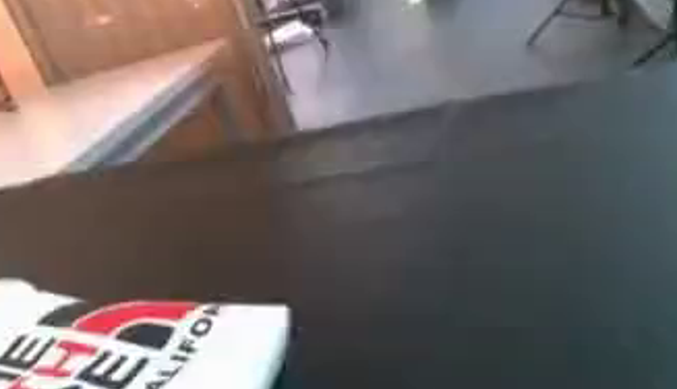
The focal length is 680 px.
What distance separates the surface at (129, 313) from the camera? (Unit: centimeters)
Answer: 39.2cm.
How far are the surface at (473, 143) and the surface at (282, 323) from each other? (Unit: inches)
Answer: 9.7in.
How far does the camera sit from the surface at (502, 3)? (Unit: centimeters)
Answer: 423.4cm.
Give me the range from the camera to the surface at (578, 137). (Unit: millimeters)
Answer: 487mm.
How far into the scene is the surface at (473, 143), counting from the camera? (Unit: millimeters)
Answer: 531mm.
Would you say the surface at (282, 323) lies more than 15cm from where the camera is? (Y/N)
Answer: Y.
